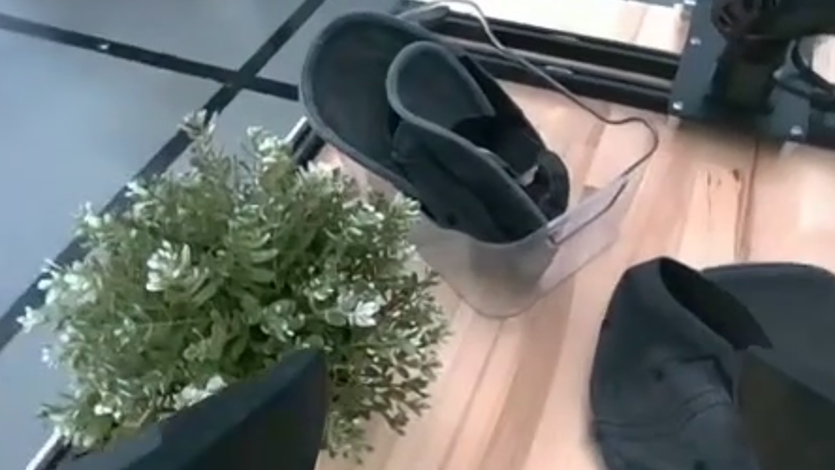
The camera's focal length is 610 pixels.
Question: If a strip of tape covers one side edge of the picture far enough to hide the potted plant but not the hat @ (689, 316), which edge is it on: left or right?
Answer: left

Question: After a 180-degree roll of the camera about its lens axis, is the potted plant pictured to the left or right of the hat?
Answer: right

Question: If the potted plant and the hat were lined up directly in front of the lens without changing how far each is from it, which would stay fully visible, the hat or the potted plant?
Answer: the potted plant

